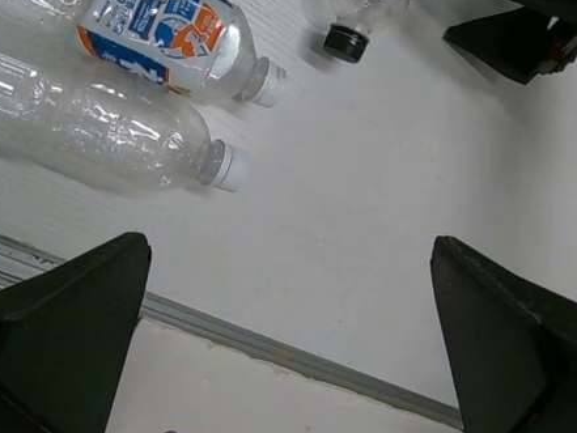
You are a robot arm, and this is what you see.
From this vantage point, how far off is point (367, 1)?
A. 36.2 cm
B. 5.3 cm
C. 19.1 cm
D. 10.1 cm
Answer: A. 36.2 cm
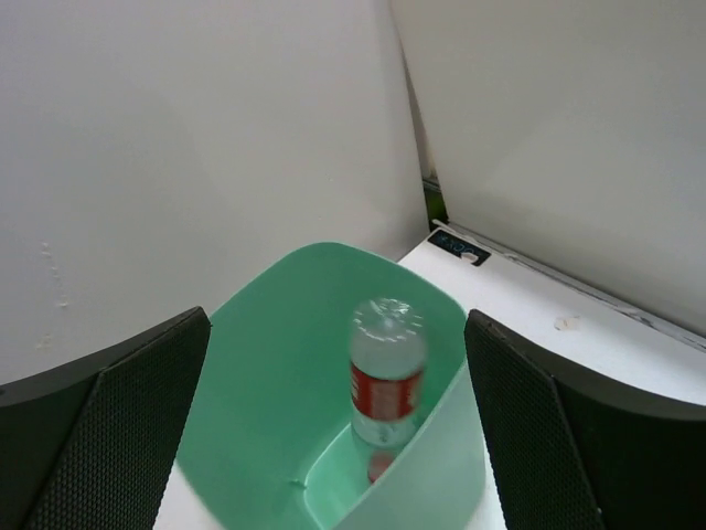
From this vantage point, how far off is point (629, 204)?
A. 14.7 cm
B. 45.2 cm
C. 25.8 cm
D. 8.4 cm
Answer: B. 45.2 cm
